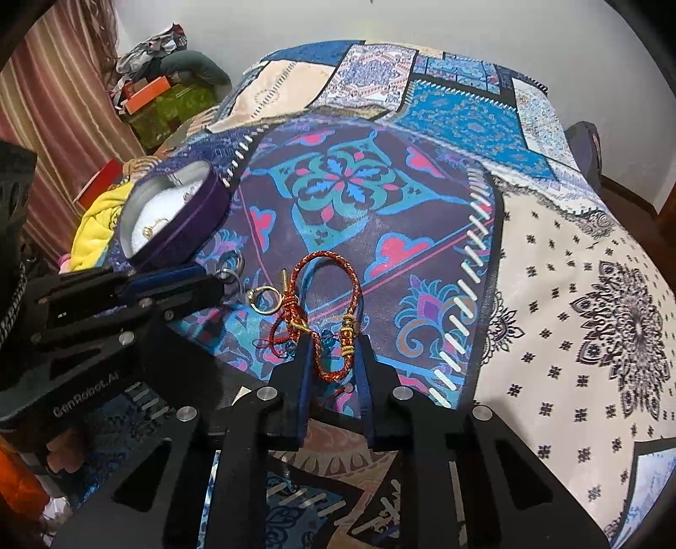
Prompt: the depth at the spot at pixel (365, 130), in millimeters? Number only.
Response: 204

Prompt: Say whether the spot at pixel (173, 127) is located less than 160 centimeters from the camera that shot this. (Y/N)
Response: Y

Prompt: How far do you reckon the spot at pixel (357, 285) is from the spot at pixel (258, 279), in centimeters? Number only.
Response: 6.1

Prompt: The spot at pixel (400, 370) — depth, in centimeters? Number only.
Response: 12.4

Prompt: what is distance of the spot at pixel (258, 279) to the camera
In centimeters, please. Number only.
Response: 15.5

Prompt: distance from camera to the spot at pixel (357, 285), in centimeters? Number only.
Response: 13.9

